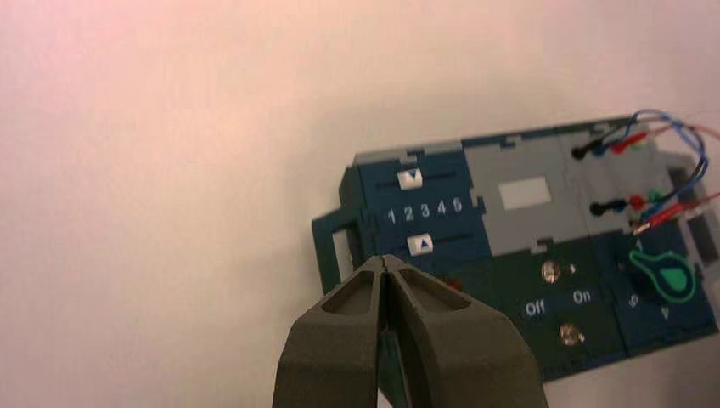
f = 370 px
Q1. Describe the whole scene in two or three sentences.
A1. A dark gripper points toward a blue, grey and dark green task board lying on a pale surface. The board has sliders beside a row of numbers, metal toggle switches marked Off and On, and a green teardrop-shaped outline. Red and blue wires are attached near its upper right side.

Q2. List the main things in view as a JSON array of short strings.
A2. ["gripper", "task board", "white sliders", "toggle switches", "red and blue wires", "green teardrop-shaped piece", "pale surface"]

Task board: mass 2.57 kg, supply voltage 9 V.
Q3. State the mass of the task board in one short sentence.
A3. The task board has a mass of 2.57 kg.

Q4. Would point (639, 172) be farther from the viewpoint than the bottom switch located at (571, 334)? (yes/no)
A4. yes

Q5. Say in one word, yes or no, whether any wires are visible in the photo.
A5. Yes

